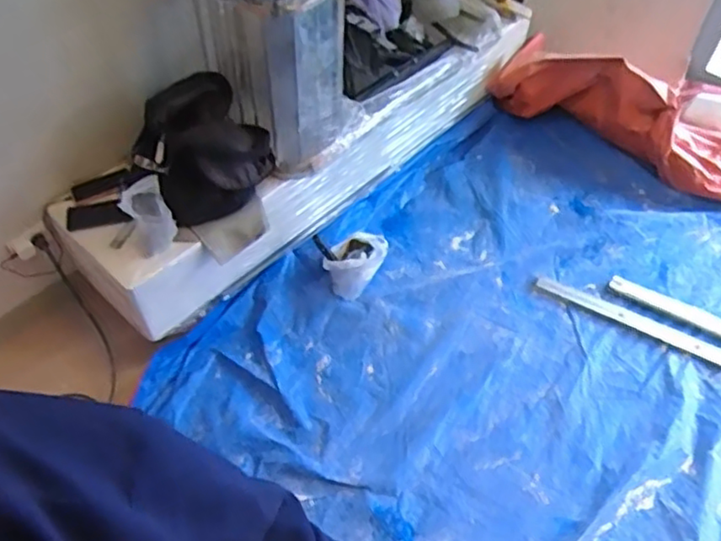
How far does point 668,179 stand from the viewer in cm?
240.1

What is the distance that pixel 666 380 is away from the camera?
6.291 feet

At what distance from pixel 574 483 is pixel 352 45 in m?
1.336

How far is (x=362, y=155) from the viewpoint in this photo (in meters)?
2.083

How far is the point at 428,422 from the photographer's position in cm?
181.8

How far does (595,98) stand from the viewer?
2501 mm

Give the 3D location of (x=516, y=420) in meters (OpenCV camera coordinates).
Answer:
(0.444, 0.426, 1.844)

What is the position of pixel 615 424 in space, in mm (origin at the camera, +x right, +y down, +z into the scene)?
(711, 430, 1823)

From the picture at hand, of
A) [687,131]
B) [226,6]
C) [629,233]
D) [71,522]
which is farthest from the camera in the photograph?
[687,131]

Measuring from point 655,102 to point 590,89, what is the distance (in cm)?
24.0

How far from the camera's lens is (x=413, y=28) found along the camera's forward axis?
7.151 feet

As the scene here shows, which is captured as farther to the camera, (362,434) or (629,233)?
(629,233)

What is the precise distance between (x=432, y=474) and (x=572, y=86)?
1574 millimetres

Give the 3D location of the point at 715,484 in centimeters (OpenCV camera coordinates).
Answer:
(94.5, 57.2, 175.0)

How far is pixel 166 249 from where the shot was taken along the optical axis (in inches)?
65.21

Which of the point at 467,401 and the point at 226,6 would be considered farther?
the point at 467,401

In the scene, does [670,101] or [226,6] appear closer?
[226,6]

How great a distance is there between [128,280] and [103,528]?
144.9 cm

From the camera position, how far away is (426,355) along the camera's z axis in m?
1.994

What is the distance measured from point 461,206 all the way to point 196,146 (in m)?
1.060

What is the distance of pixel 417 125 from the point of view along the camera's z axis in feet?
7.377

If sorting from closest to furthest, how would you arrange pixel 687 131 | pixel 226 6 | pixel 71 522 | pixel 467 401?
pixel 71 522
pixel 226 6
pixel 467 401
pixel 687 131

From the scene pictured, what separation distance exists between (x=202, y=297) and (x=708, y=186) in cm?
181.0
